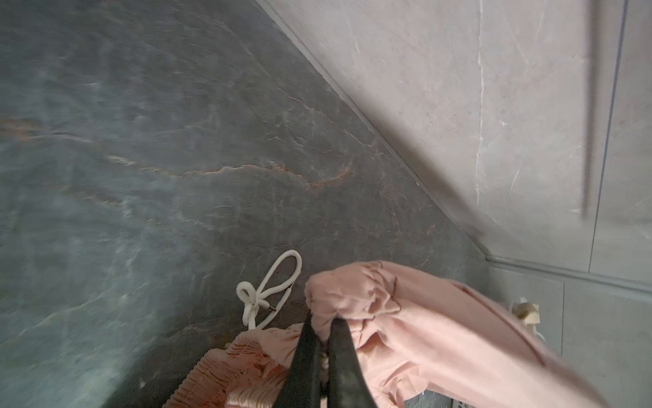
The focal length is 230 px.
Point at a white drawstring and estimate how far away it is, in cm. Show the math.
Location: (272, 289)
Endpoints: (243, 310), (300, 271)
Size in pixels = sqrt((300 - 243)**2 + (310 - 271)**2) = 69 px
Physical size ~ 6.4 cm
Depth = focal length * physical size / size in pixels = 230 * 6.4 / 69 = 21.3 cm
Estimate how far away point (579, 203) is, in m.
0.363
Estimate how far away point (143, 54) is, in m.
0.155
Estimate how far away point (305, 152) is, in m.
0.247
